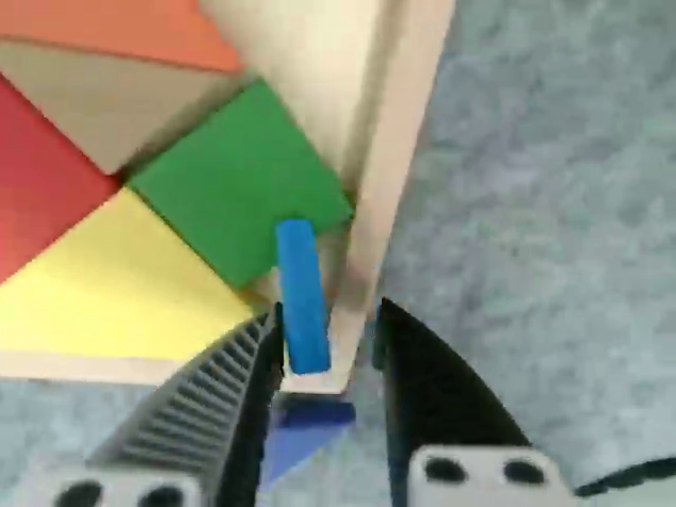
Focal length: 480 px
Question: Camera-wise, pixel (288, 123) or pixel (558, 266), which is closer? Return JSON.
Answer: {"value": "pixel (288, 123)"}

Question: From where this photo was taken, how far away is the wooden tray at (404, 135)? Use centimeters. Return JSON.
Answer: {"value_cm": 10.5}

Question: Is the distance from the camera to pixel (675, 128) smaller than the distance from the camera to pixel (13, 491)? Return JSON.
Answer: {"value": true}

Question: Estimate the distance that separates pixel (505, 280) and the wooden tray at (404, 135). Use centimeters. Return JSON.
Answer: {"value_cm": 5.9}

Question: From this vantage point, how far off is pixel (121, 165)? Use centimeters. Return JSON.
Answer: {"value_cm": 10.1}

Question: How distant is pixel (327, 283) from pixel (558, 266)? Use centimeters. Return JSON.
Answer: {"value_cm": 6.7}

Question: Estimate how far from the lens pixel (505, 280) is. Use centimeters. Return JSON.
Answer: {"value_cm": 14.0}

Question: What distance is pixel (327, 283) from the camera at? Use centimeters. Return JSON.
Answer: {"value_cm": 13.1}

